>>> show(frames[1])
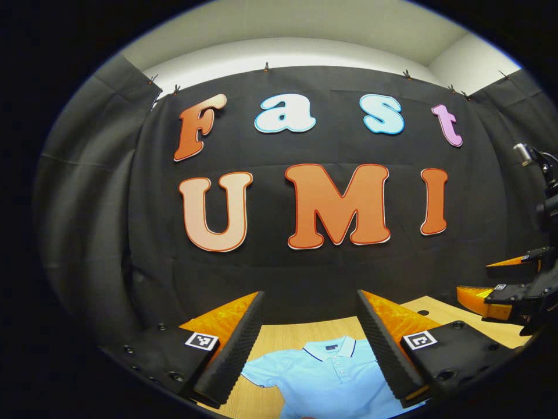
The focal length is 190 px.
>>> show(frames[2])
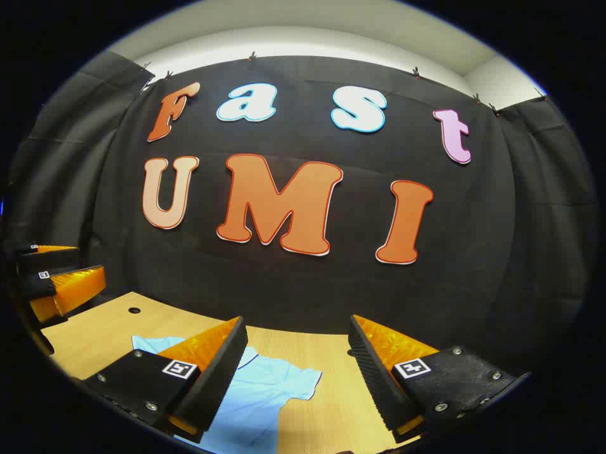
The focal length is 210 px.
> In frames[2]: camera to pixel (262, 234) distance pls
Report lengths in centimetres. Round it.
approx. 61cm
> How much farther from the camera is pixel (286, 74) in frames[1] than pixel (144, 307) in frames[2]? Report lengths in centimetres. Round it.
14cm
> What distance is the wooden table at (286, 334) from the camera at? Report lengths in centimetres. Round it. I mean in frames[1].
approx. 56cm
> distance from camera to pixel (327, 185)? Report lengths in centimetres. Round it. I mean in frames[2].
approx. 60cm
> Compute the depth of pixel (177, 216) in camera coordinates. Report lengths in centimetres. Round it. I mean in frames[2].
approx. 61cm
